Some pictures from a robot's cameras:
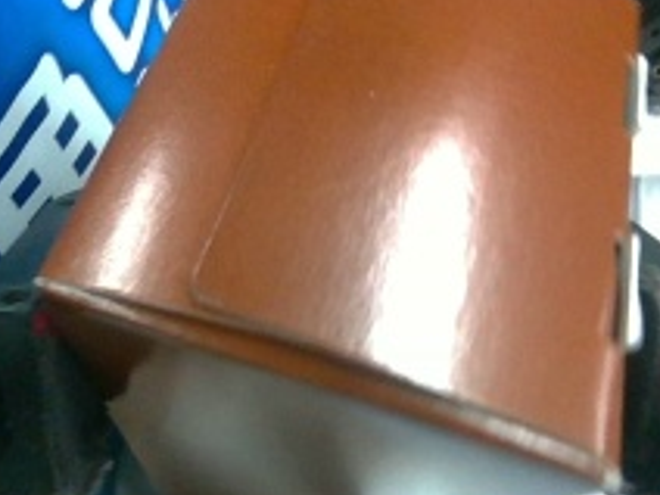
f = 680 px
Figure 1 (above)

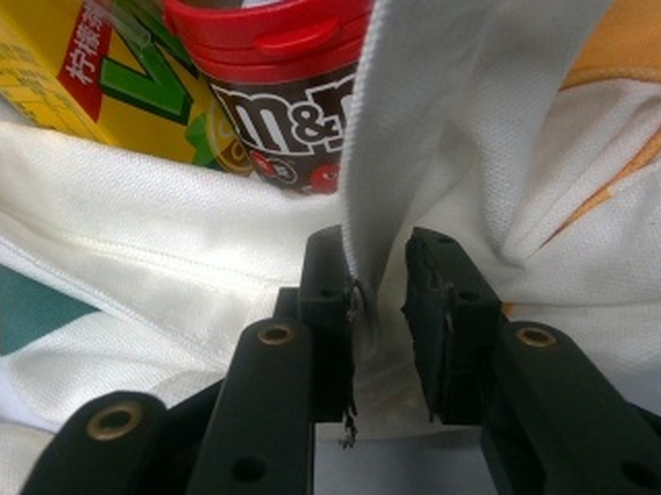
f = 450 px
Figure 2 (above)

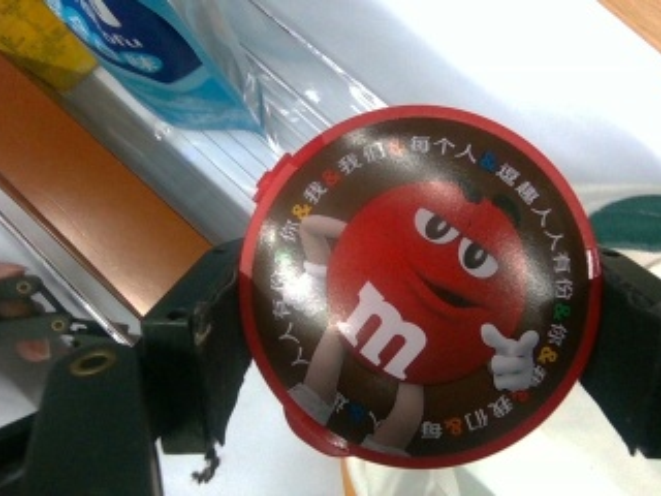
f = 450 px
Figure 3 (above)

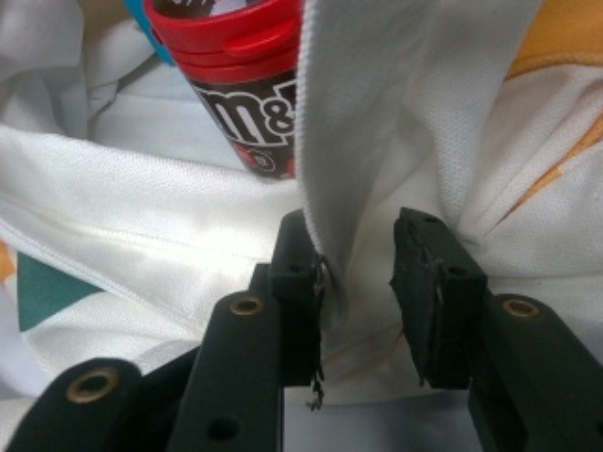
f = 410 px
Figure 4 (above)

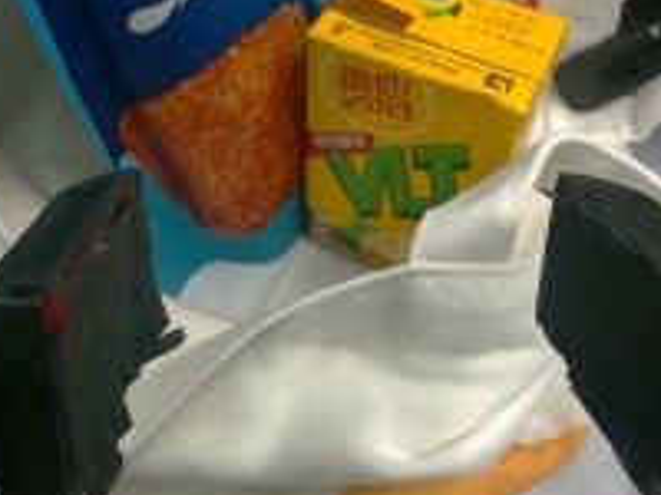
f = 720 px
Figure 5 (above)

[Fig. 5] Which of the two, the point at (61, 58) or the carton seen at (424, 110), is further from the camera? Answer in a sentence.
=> In terms of distance to the camera, between the point at (61, 58) and the carton seen at (424, 110) the larger belongs to the carton seen at (424, 110).
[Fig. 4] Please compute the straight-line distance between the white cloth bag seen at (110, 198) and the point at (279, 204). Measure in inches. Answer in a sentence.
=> A straight line from the white cloth bag seen at (110, 198) to the point at (279, 204) would be 2.2 inches long.
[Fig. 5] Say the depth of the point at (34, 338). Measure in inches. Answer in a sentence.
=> From the lens, the point at (34, 338) is about 2.7 inches away.
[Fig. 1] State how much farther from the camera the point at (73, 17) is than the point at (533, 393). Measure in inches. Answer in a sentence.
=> Behind the point at (533, 393), at a greater camera distance, sits the point at (73, 17), by 1.9 inches.
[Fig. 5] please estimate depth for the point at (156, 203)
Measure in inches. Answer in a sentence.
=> The point at (156, 203) lies at roughly 9.0 inches from the camera.
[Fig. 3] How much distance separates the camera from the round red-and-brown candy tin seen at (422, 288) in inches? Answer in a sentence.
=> In camera coordinates, the round red-and-brown candy tin seen at (422, 288) has a depth of 3.3 inches.
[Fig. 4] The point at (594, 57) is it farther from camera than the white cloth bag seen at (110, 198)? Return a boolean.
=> False
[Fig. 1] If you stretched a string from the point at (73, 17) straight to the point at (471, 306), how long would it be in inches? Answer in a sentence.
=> From the point at (73, 17) to the point at (471, 306) it is 3.4 inches.
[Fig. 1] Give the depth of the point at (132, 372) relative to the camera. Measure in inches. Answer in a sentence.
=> The image puts the point at (132, 372) at a depth of 3.0 inches.
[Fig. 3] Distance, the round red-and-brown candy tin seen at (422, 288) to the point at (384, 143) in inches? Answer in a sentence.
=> The distance of the round red-and-brown candy tin seen at (422, 288) from the point at (384, 143) is about 1.1 inches.
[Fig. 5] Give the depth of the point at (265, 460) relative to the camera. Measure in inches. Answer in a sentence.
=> The depth of the point at (265, 460) is 6.7 inches.
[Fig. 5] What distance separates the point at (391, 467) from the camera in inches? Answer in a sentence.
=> The z-distance from the camera to the point at (391, 467) is 6.9 inches.
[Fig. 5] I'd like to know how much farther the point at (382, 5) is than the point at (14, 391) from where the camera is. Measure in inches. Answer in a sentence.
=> Along the optical axis, the point at (382, 5) is offset behind the point at (14, 391) by 5.1 inches.
